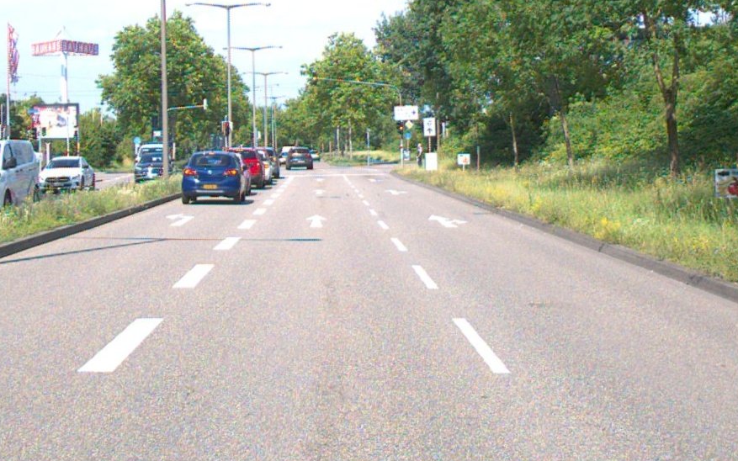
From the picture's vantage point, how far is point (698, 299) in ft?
47.2

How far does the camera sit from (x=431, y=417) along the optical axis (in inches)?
317

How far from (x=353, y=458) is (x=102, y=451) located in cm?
133

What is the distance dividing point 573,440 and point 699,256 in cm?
1048

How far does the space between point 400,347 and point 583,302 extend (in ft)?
12.3

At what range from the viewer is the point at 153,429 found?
7752 millimetres

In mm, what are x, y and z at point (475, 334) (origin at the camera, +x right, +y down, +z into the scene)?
(916, 849, 11749)

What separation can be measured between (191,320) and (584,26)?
20.4m

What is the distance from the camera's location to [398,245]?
75.1ft

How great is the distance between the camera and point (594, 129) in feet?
179

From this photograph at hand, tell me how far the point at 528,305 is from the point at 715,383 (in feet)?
15.4

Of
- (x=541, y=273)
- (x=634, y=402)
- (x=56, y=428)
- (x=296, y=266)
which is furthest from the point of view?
(x=296, y=266)

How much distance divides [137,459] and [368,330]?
5.28 metres

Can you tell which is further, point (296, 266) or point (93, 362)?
point (296, 266)

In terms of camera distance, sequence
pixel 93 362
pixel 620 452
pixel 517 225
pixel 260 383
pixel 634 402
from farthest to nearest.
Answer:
pixel 517 225 → pixel 93 362 → pixel 260 383 → pixel 634 402 → pixel 620 452

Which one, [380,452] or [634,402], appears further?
[634,402]

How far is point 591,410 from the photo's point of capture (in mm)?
8320

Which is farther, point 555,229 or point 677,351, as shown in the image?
point 555,229

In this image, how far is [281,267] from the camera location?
1827 cm

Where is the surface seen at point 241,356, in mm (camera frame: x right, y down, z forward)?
(-976, 913, 10415)

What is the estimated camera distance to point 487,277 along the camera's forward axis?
16899mm

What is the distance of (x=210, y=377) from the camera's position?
374 inches

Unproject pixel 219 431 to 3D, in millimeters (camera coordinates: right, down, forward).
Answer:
(-829, 1061, 7570)
